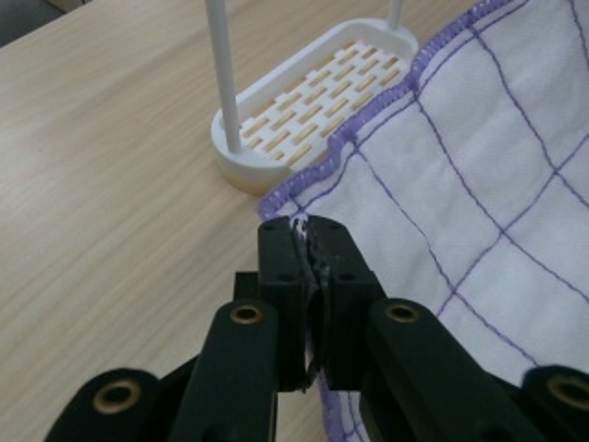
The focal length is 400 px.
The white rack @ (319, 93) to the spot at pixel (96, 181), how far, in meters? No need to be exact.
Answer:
0.16
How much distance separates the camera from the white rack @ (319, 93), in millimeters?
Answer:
269
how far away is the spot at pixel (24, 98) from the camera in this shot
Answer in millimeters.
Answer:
286
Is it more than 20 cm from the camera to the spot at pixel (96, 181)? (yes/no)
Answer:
yes
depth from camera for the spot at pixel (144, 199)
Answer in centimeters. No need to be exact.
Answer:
24
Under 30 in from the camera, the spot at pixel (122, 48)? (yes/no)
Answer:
yes
